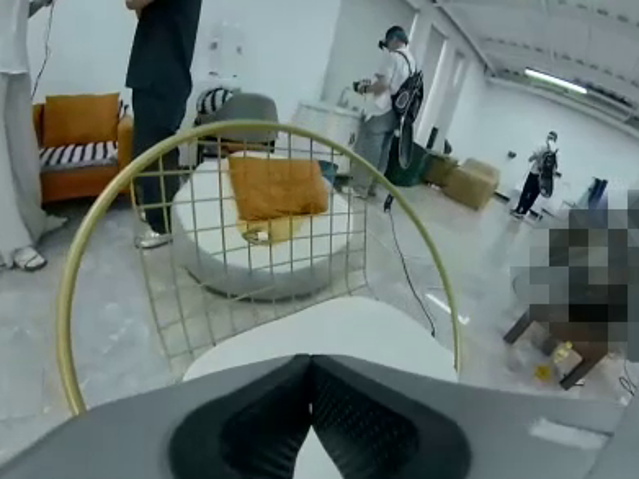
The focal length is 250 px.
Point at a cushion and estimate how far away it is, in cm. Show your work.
Location: (270, 188)
Endpoints: (232, 188), (326, 188)
Apparent size = 326 - 232 = 94 px
Physical size ~ 51.4 cm
Depth = focal length * physical size / apparent size = 250 * 51.4 / 94 = 136.7 cm
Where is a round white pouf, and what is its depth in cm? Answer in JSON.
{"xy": [232, 267], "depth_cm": 95.3}
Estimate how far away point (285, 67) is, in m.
2.041
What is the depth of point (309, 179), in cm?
136.8
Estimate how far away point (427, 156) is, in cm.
331.7
